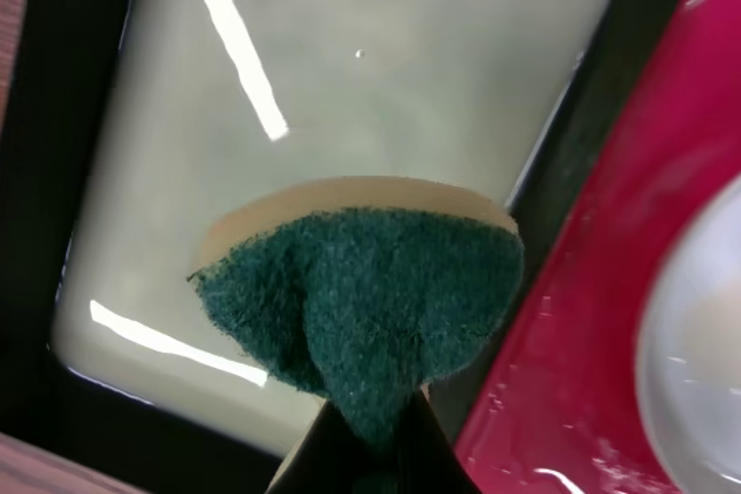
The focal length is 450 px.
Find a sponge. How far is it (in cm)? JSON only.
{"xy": [356, 279], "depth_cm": 7.4}
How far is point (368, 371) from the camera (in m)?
0.076
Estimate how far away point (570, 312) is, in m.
0.196
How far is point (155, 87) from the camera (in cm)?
18.6
